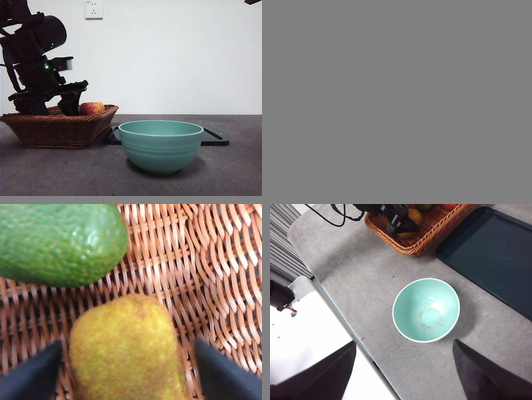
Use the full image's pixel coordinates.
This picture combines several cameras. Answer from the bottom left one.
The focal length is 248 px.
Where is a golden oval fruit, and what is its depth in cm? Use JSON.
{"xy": [127, 356], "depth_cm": 10.0}
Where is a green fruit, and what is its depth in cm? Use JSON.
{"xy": [36, 220], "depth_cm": 10.1}
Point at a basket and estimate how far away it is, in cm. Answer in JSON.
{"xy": [234, 264], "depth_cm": 14.1}
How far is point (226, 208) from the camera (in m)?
0.14
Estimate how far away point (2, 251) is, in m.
0.10
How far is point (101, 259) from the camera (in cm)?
11.2
